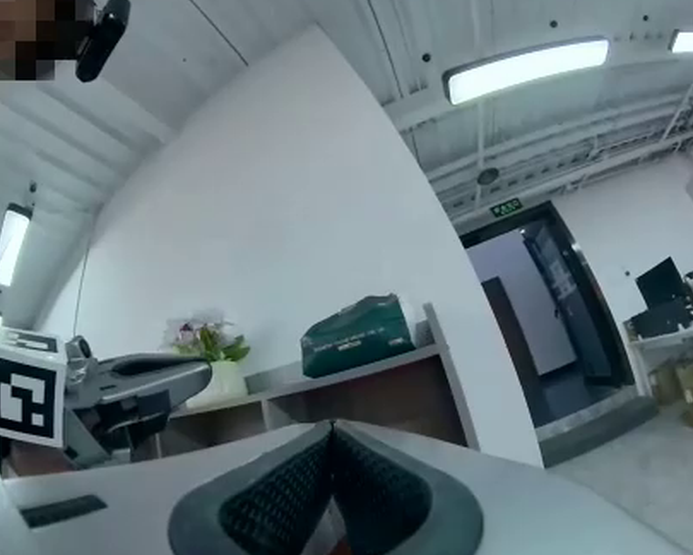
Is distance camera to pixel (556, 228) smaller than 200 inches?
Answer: yes
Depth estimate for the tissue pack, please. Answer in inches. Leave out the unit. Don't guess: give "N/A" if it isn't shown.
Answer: 13.4
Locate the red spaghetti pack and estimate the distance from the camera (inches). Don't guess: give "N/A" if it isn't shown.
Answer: N/A
